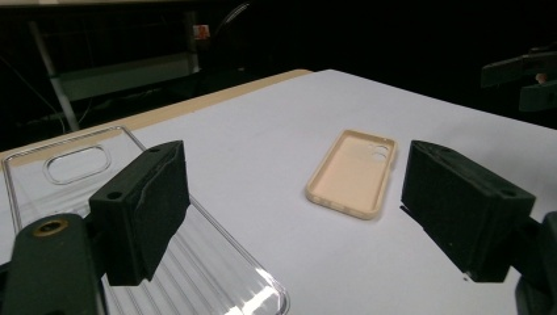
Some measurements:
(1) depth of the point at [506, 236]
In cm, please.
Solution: 7.0 centimetres, roughly.
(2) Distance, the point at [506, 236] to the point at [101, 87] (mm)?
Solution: The distance is about 1820 millimetres.
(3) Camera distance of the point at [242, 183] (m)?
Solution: Maybe 0.337 metres.
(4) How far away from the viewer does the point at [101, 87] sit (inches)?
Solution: Looks like 60.3 inches.
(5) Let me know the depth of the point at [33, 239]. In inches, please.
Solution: Around 2.4 inches.
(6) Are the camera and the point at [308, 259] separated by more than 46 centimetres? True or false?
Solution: false
